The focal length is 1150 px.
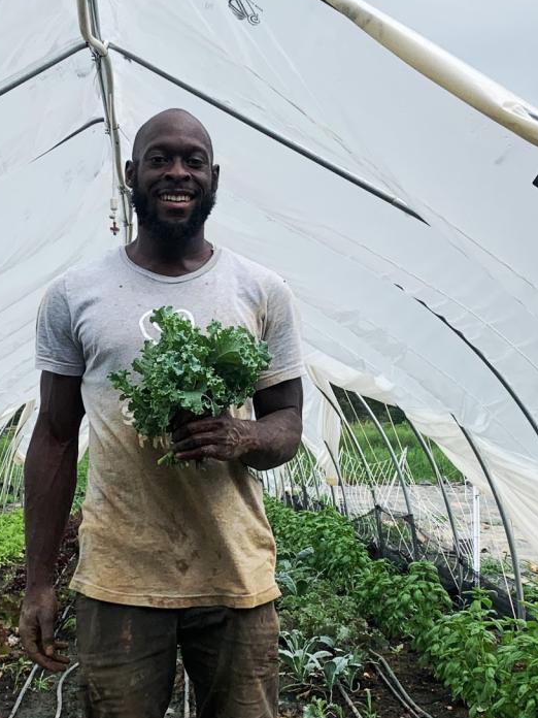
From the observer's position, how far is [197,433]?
276cm

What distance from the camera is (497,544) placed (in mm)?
14576

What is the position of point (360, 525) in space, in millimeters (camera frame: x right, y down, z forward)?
(1221, 2259, 15660)

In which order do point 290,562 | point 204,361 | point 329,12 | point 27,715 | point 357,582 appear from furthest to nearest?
point 290,562
point 357,582
point 27,715
point 329,12
point 204,361

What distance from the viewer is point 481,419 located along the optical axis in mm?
8138

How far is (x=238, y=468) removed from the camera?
297 cm

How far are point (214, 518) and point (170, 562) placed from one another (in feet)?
0.52

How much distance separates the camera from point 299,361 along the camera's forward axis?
3.18 meters

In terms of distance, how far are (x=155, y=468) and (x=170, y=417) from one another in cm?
22

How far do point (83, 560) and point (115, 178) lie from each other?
5.71 m

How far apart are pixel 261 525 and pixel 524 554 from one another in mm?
13437

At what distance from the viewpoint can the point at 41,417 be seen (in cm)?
313

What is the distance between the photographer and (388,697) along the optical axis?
24.1 feet

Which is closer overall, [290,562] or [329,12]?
[329,12]

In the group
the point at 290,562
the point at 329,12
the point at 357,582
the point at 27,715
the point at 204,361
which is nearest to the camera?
the point at 204,361

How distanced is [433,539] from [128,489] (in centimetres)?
1121

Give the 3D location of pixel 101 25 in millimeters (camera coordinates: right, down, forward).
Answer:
(-827, -1632, 5690)

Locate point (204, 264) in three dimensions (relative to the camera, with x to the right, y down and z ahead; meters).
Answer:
(-0.18, -0.26, 3.15)

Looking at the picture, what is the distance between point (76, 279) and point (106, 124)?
4305mm

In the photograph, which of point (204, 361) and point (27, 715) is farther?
point (27, 715)

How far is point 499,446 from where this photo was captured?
28.1 feet

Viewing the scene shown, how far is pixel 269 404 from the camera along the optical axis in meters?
3.11
